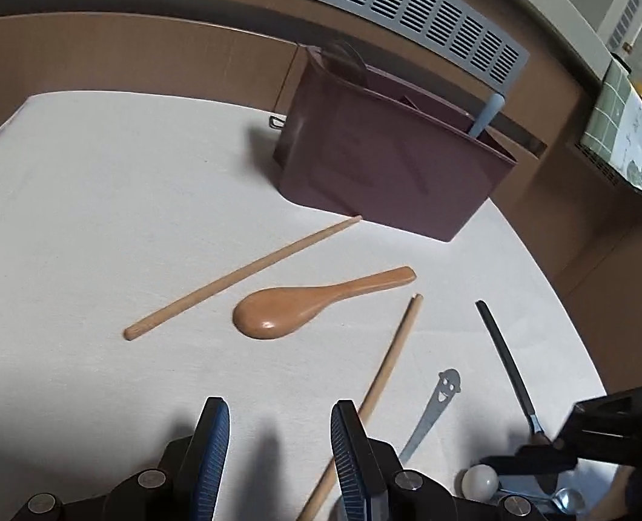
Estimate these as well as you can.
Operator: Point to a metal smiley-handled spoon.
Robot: [434, 411]
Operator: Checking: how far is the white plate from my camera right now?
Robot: Not in view.
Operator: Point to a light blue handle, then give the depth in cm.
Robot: [489, 114], 32.4 centimeters
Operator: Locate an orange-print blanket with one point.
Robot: Not found.
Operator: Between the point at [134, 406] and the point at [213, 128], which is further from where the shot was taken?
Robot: The point at [213, 128].
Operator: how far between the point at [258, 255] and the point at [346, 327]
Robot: 7.0 centimeters.
